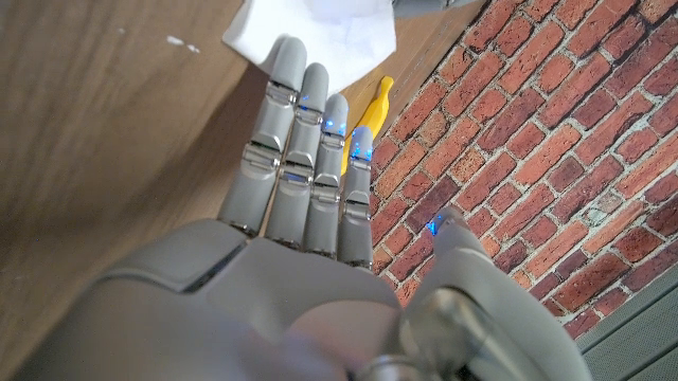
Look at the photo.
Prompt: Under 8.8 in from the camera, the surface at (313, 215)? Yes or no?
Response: Yes

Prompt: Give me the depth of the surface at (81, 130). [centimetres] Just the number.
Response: 7.7

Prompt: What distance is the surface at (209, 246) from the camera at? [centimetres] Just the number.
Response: 6.8

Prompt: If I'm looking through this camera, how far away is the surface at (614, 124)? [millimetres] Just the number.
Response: 613

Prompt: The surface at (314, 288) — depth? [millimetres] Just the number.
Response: 67

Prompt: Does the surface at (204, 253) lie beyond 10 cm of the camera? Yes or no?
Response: No

